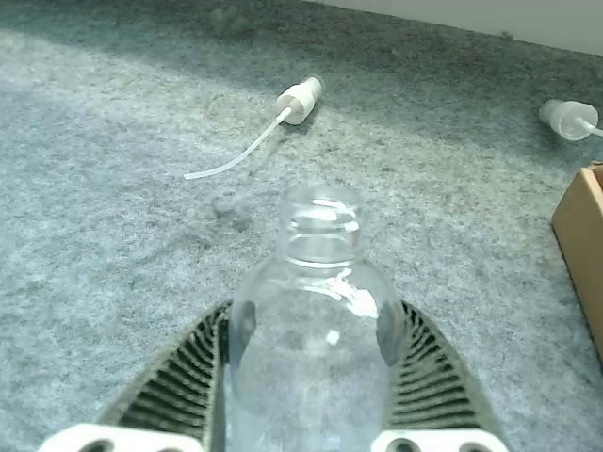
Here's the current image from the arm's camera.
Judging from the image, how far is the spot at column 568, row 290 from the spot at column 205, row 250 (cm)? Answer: 19.3
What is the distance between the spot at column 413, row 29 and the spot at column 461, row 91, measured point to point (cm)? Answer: 9.9
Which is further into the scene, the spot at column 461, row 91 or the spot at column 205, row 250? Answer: spot at column 461, row 91
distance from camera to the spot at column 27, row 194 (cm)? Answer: 25.7
